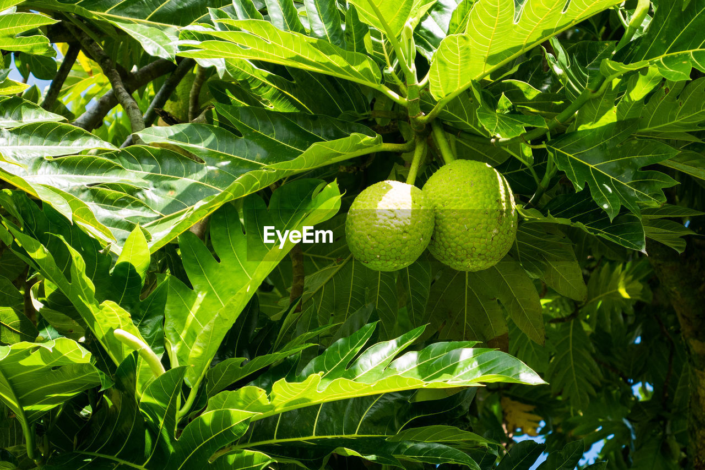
Q: width of the green bumpy fruit at column 470, row 215?
[A] 0.5 ft [B] 0.8 ft
A: [A] 0.5 ft
Q: What is the distance between the pair of breadfruit at column 435, row 219 and the tree branch at column 130, row 86, measured point to point?
[A] 3.0 ft [B] 1.5 ft [C] 2.1 ft
A: [A] 3.0 ft
Q: Determine whether the tree branch at column 130, row 86 is wider than 0.3 ft.
[A] No [B] Yes
A: [A] No
Q: Say which is more distant from the camera: the green bumpy fruit at column 470, row 215 or the thin twig at column 112, row 78.
[A] the thin twig [B] the green bumpy fruit
A: [A] the thin twig
